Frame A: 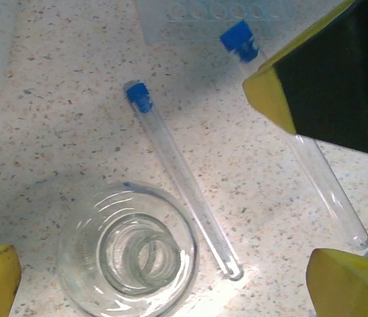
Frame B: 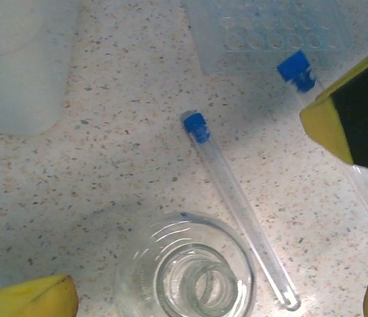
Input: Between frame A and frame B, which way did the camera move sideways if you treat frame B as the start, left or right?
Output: Right.
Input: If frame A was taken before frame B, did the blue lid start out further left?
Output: Yes.
